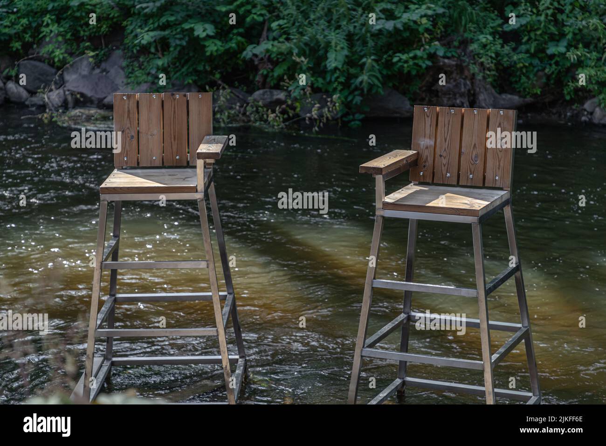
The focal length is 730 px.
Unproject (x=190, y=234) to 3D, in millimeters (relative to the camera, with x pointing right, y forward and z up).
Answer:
(-913, 5918, -96)

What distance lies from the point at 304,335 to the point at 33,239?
266 centimetres

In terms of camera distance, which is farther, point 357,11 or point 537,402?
point 357,11

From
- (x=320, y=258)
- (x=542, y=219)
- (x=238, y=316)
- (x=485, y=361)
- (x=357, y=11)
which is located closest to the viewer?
(x=485, y=361)

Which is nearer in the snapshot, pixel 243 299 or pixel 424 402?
pixel 424 402

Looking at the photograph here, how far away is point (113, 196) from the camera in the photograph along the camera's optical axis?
2951mm

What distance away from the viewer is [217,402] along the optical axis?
338 centimetres

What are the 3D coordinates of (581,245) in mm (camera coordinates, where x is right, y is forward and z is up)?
(2171, 5699, -173)

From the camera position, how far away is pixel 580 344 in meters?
3.98

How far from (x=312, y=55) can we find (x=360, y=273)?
6.75 meters

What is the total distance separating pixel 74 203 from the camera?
6746mm

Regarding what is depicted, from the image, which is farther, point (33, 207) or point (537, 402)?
point (33, 207)

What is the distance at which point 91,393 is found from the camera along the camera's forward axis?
328 cm

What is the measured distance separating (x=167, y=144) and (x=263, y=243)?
2.37 metres

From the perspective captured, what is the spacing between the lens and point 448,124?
321cm

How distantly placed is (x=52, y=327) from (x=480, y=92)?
8.93m

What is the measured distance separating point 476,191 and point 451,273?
2.11m

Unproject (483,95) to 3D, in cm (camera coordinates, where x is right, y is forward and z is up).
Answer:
(285, 1155, 201)

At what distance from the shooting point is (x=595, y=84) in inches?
440

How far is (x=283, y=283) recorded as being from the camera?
4871 millimetres

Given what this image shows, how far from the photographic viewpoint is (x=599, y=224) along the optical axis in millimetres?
6289

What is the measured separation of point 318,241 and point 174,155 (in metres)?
2.48

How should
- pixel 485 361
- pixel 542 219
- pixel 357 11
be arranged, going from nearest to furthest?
pixel 485 361 < pixel 542 219 < pixel 357 11
